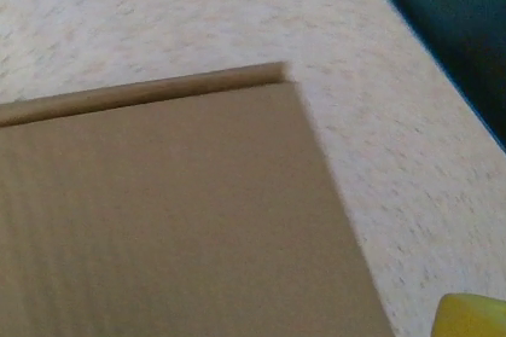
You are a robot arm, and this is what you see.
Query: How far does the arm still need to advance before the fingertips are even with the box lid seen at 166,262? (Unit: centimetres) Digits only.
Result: 7.4
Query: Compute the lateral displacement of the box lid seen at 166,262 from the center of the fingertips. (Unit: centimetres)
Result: left 1.1
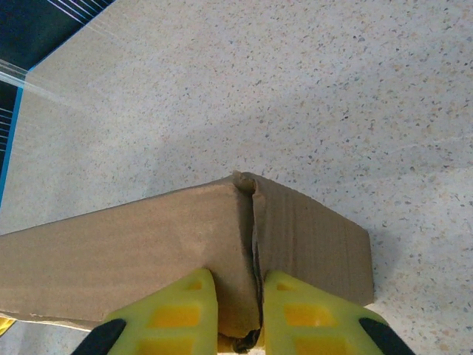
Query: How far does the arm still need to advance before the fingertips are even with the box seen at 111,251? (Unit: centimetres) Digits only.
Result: 2.9
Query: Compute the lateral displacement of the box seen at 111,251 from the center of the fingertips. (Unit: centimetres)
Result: left 5.6
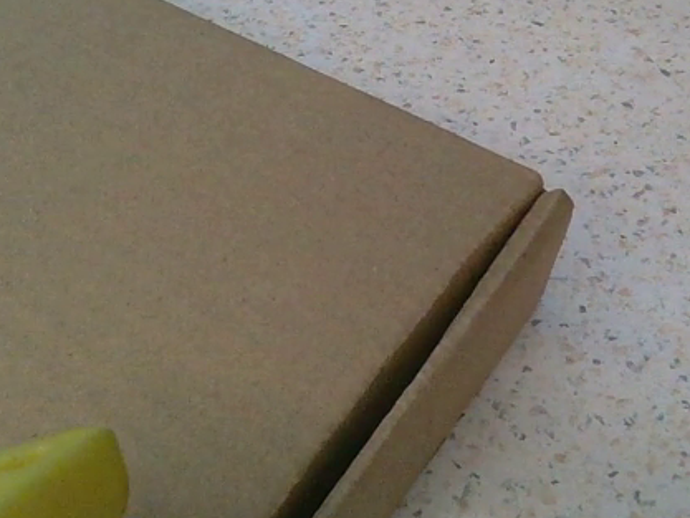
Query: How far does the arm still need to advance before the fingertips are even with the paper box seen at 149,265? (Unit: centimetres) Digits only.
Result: 4.9
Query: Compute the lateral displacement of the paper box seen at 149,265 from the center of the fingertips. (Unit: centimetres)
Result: left 6.1
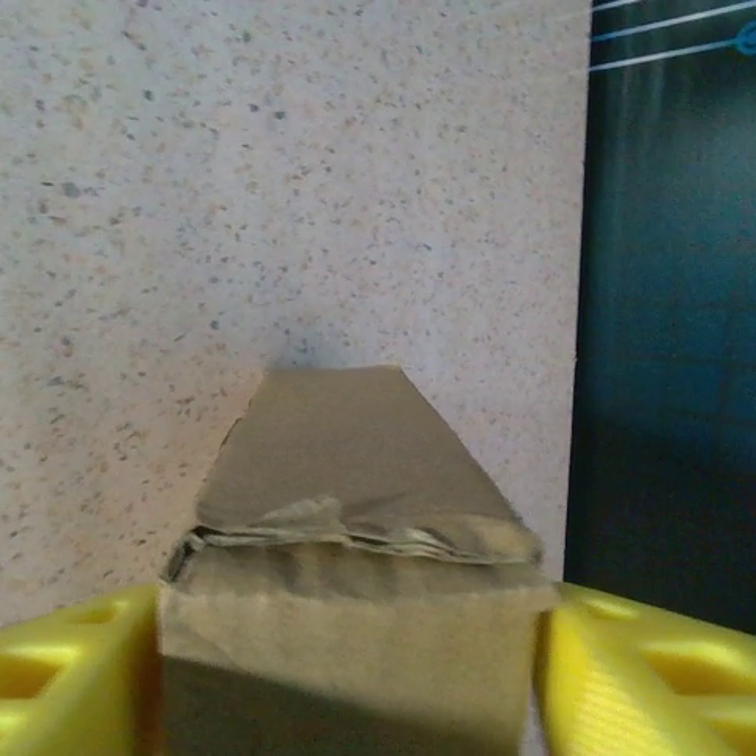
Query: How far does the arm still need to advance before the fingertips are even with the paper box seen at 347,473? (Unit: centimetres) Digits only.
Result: 1.8
